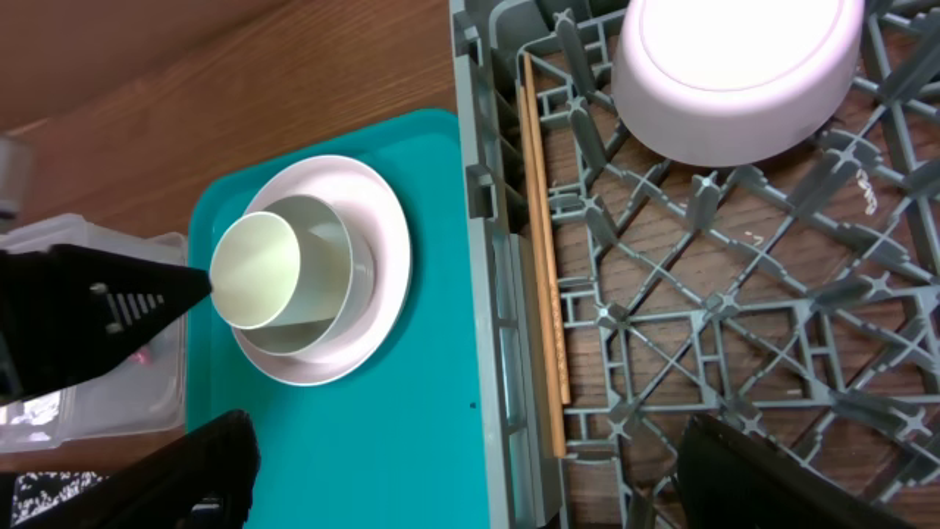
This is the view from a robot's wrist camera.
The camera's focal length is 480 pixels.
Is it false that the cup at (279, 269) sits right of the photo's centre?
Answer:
yes
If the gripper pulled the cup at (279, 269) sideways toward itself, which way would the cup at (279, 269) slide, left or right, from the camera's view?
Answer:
right
